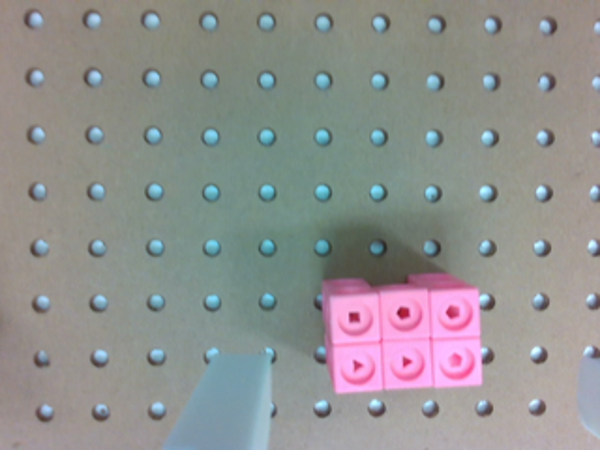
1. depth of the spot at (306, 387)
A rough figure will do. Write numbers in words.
Two hundred sixty-eight millimetres
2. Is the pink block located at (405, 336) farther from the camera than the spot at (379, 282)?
No
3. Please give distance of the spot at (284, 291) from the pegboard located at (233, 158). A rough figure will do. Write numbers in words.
Sixty-five millimetres
